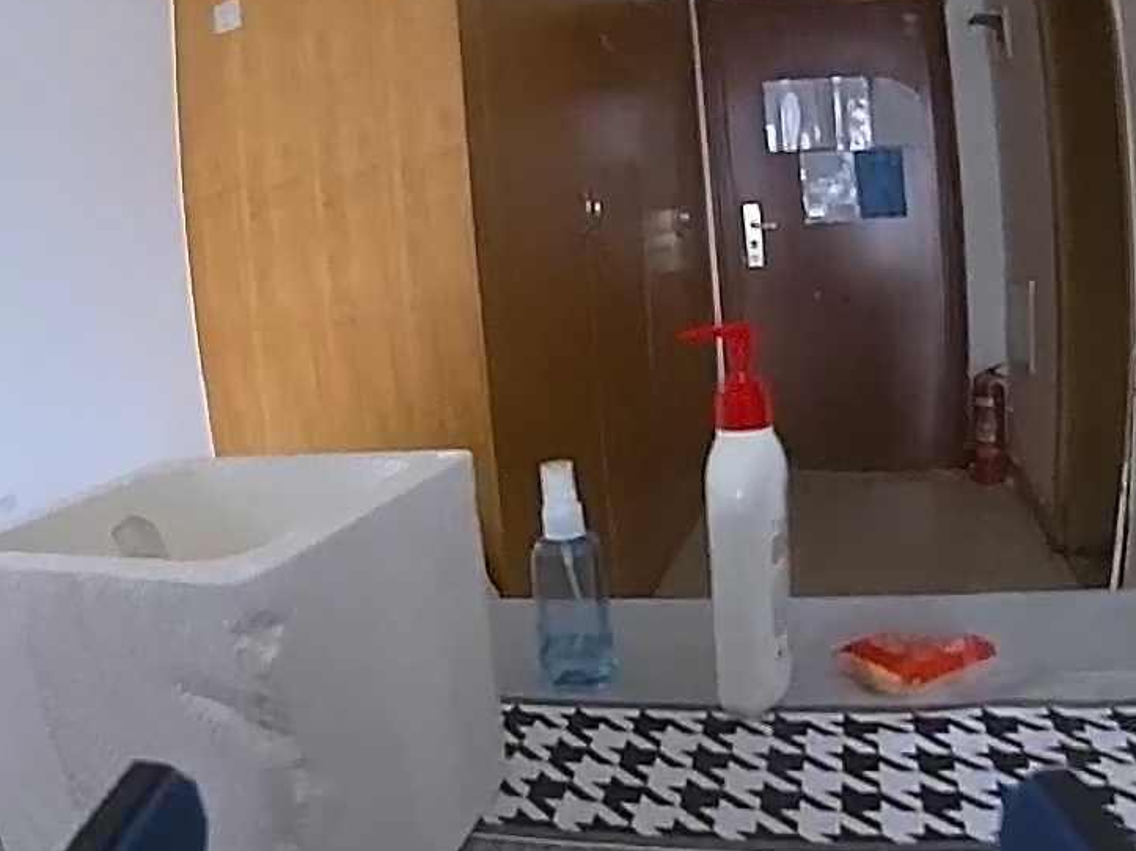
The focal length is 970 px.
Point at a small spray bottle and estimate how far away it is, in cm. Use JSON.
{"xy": [577, 642], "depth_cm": 54.1}
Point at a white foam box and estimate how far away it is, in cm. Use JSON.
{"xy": [280, 628], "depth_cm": 27.3}
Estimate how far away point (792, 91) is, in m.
3.64
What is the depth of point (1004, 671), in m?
0.50
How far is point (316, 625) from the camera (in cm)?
29.2
